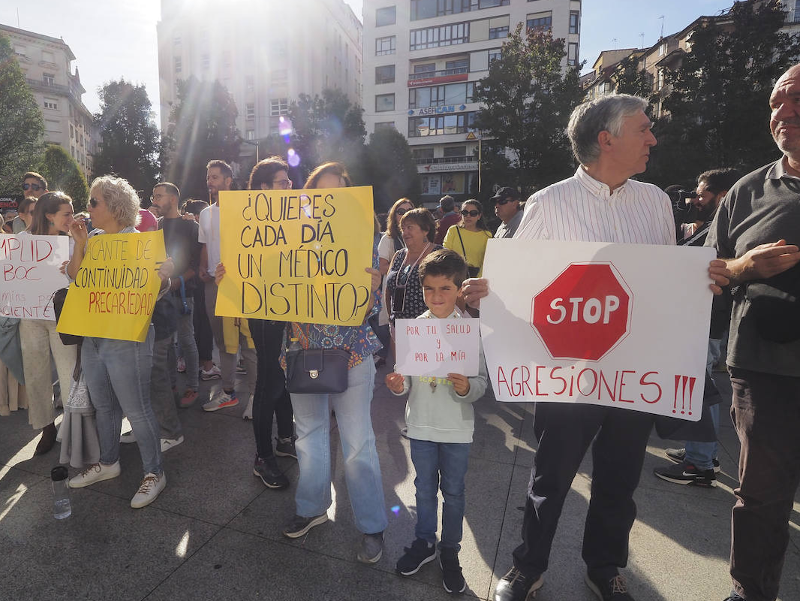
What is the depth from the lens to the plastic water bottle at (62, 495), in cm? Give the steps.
Edges: (59, 464), (63, 519)
Actual size across the view ≈ 34.5 cm
Size in the image = √((63 - 59)² + (519 - 464)²) = 55 px
Focal length ≈ 490 px
Distance from the camera = focal length · actual size / size in the image = 490 · 34.5 / 55 = 307.4 cm
